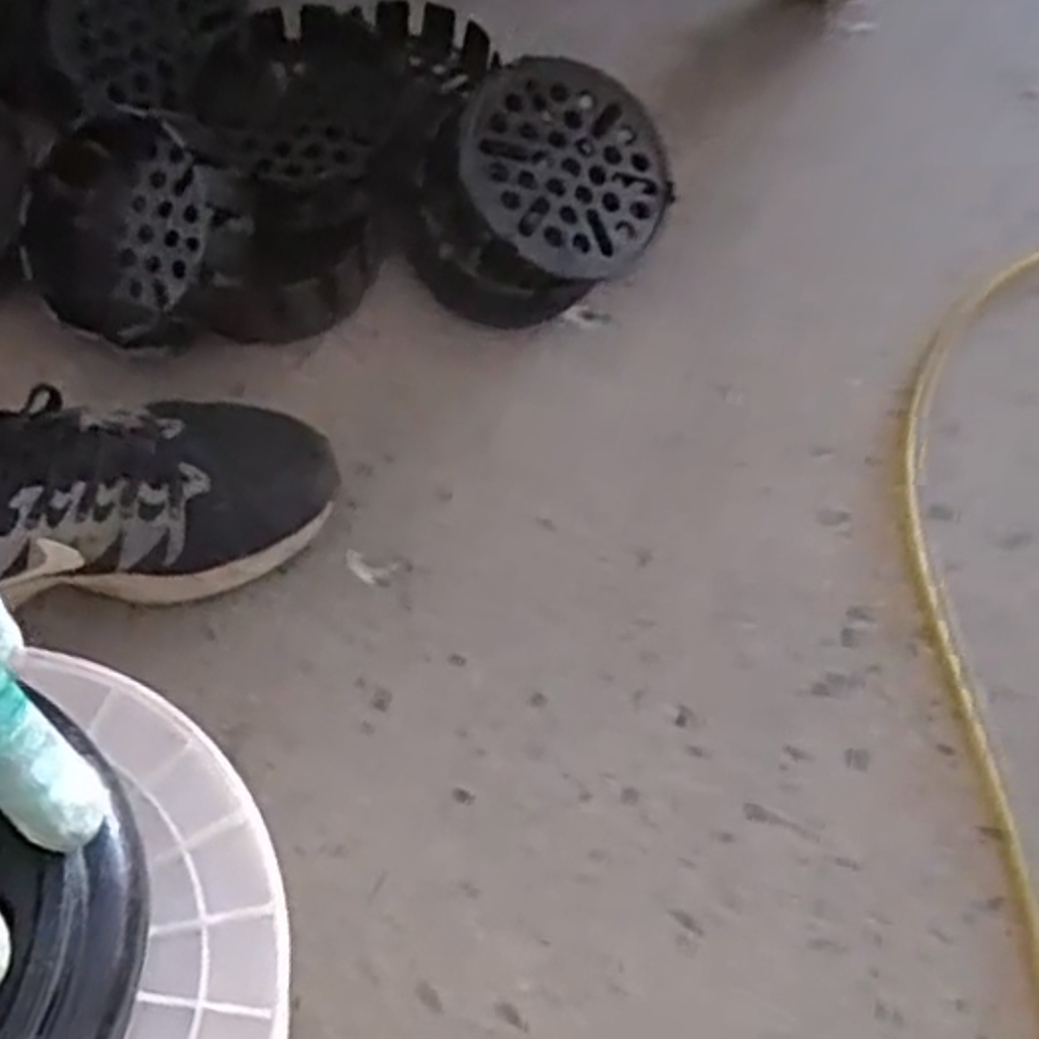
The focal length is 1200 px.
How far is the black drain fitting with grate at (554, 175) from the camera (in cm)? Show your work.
Opposite edges: (538, 55), (538, 325)
Real size ≈ 16.2 cm
Size in pixels = 325 - 55 = 270 px
Depth = focal length * real size / size in pixels = 1200 * 16.2 / 270 = 72.0 cm
